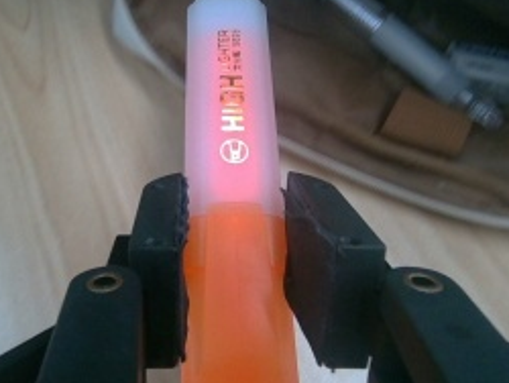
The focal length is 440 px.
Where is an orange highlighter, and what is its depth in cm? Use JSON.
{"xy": [231, 145], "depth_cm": 9.5}
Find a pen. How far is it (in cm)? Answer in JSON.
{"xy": [379, 27], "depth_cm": 17.3}
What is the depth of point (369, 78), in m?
0.17
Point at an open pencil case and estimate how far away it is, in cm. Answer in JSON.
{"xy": [334, 106], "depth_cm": 16.8}
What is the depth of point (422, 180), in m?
0.15
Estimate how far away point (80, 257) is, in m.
0.15
